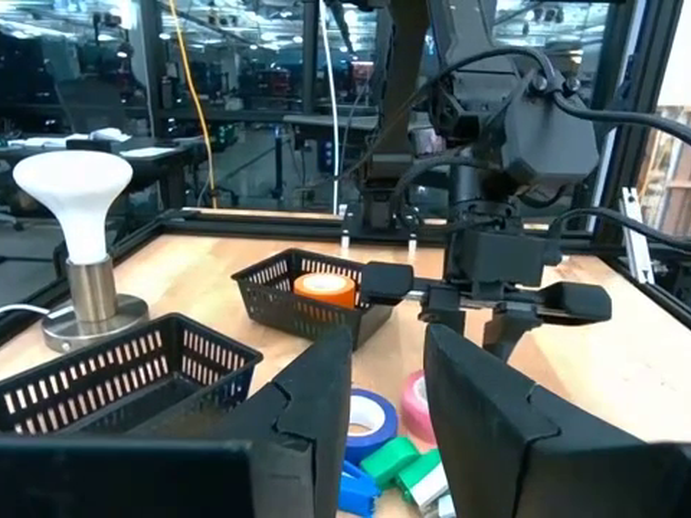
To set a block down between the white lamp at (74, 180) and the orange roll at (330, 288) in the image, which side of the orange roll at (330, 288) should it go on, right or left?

Left

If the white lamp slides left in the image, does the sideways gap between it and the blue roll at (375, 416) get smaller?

No

